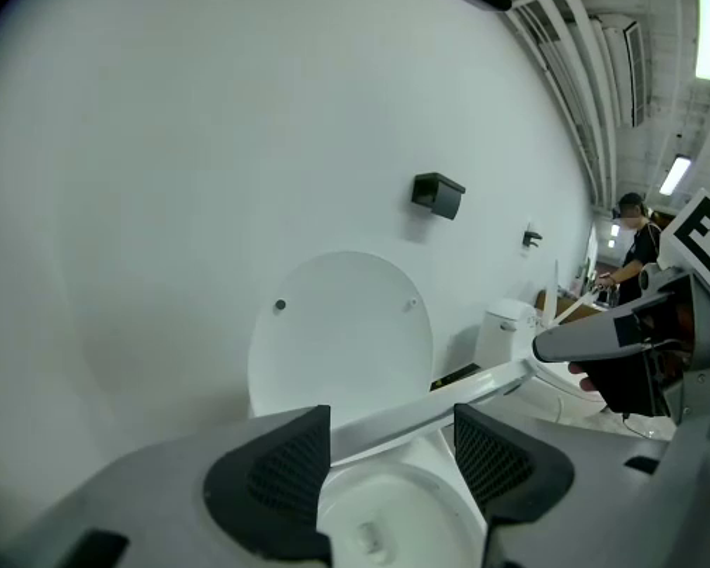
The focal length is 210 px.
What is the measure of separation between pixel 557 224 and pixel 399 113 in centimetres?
215.6

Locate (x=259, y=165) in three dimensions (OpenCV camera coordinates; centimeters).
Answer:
(-24.4, -29.7, 48.9)

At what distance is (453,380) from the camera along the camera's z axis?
123.3cm

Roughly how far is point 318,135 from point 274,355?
21.89 inches

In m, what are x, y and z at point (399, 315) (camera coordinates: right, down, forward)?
(0.089, 0.063, 0.410)

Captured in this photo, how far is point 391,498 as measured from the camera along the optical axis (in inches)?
13.88

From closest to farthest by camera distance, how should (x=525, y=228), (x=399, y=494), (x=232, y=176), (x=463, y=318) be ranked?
(x=399, y=494) < (x=232, y=176) < (x=463, y=318) < (x=525, y=228)

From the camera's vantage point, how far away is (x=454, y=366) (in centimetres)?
119.0

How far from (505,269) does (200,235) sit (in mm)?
1545

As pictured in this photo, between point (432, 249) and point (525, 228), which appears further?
point (525, 228)

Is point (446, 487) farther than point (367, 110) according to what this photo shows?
No

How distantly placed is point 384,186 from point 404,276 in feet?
1.305

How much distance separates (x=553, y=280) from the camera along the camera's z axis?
131.8 cm

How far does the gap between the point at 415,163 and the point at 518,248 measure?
1082 mm

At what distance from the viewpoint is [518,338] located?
2.666 ft

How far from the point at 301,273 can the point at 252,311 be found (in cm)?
32.3

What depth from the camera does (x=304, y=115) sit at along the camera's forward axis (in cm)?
49.5

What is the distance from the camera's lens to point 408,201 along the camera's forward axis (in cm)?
71.6

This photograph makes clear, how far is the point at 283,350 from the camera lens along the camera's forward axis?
0.333 m

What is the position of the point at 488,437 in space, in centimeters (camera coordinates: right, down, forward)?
(4.5, 5.3, 5.3)

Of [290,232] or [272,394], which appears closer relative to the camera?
[272,394]

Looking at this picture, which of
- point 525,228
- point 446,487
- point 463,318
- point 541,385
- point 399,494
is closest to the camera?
point 446,487

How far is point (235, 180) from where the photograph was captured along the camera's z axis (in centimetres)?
47.5
